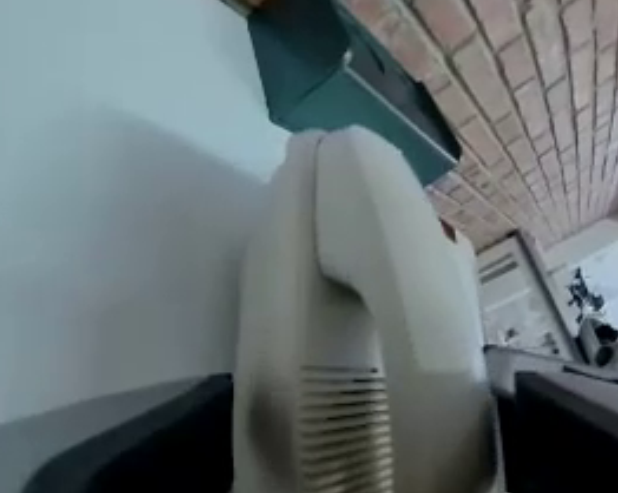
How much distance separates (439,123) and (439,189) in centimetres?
41.0

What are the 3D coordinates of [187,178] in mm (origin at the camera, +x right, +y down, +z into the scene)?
(-62, -33, 179)

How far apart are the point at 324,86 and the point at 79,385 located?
215mm

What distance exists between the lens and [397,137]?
307 millimetres

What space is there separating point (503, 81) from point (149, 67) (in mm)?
518

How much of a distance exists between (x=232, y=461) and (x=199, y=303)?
70 mm

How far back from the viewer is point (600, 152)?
880mm

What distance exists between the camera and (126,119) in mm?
164

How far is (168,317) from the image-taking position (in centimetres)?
14.1

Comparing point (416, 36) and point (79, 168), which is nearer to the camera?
point (79, 168)

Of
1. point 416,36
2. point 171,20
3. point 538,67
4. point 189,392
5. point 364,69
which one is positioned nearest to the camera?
point 189,392

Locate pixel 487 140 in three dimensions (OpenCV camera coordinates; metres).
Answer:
(0.355, -0.213, 0.635)

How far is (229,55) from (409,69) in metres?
0.262

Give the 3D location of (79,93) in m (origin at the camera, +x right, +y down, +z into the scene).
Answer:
(-0.110, -0.067, 0.148)

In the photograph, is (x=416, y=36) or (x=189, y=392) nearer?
(x=189, y=392)

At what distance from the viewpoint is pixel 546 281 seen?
127.9cm

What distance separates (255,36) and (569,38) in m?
0.489

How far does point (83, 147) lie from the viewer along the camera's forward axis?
14.2 centimetres

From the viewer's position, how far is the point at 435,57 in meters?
0.404

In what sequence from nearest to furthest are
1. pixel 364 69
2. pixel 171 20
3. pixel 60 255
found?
pixel 60 255
pixel 171 20
pixel 364 69

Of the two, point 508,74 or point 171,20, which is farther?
point 508,74

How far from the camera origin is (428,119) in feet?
1.281

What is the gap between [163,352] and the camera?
13.3 centimetres
